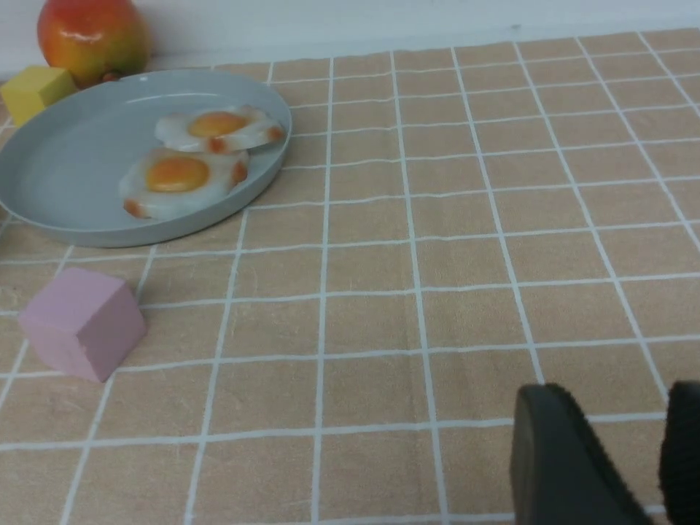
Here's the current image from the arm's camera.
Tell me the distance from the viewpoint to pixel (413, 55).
roughly 525 millimetres

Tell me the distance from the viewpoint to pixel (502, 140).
roughly 426 millimetres

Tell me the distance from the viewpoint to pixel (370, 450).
roughly 264 millimetres

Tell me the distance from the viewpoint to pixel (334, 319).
roughly 319 millimetres

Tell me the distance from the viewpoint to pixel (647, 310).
roughly 309 millimetres

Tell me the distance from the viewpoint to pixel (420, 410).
roughly 277 millimetres

